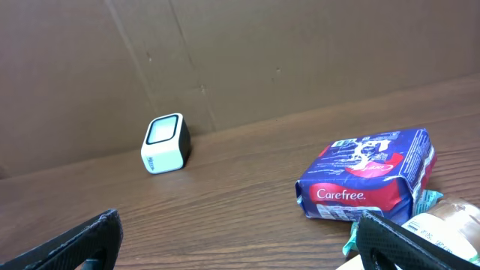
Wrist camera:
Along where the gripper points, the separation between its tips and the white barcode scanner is 386 mm.
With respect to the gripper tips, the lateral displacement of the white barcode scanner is 155 mm left.
